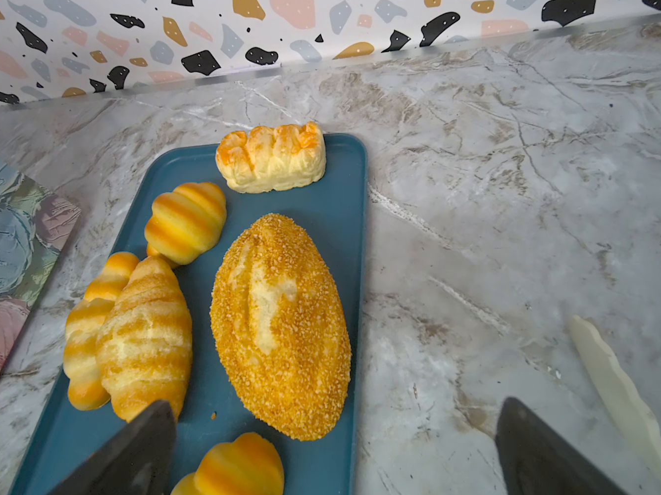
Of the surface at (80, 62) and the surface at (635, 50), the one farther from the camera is the surface at (80, 62).
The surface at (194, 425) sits 27.0 centimeters from the camera.
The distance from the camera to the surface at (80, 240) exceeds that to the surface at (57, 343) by 5.6 centimeters.
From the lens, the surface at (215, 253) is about 33.6 centimeters away.
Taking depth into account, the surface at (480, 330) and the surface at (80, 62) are 64.9 centimeters apart.
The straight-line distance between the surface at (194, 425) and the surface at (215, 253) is 14.1 centimeters.
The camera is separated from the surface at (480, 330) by 25.7 centimeters.
